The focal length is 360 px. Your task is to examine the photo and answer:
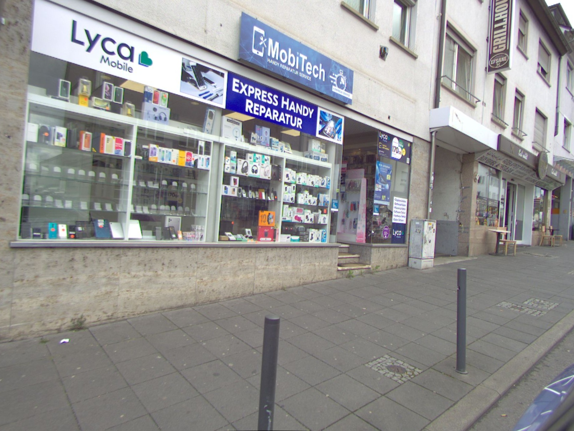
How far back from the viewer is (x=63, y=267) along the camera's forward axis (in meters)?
3.49

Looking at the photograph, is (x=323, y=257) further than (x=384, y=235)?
No

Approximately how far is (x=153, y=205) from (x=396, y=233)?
5.16m

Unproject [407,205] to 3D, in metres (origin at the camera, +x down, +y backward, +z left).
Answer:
(-0.23, -8.24, -2.73)

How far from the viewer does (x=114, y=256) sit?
383cm

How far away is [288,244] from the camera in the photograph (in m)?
5.64

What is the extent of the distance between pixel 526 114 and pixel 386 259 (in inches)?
408

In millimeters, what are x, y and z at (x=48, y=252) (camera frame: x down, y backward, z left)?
(353, -3404, 2351)

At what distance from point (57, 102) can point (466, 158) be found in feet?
35.1

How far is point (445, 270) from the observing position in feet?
26.2

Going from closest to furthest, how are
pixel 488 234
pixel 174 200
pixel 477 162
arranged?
pixel 174 200, pixel 477 162, pixel 488 234

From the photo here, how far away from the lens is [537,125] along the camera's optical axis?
585 inches

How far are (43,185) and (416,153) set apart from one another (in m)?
7.35

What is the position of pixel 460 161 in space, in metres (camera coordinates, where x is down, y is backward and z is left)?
(-1.58, -11.03, -5.24)

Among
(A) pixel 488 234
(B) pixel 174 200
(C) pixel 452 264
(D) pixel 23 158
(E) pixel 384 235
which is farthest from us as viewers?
(A) pixel 488 234

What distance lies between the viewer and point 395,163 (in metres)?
8.61

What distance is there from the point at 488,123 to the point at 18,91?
11.9 m

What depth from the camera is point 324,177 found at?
20.6 feet

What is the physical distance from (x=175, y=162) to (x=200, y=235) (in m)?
0.96

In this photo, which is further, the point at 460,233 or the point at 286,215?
the point at 460,233

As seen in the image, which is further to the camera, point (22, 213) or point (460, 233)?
point (460, 233)

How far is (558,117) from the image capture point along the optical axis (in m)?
17.1

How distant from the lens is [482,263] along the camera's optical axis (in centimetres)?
943
